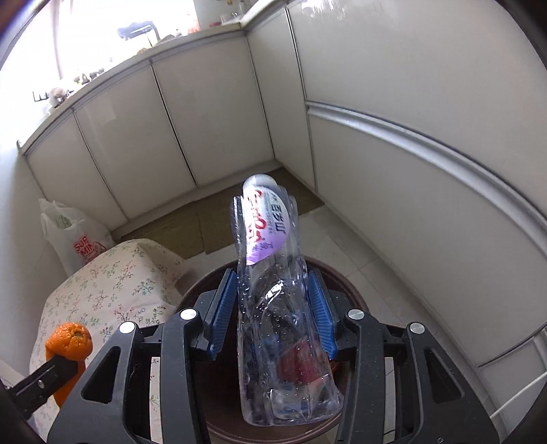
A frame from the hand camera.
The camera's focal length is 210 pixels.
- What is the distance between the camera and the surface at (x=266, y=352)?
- 7.9 centimeters
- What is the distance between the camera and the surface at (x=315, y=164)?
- 64.2 centimeters
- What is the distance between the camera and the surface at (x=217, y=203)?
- 94.9 centimeters
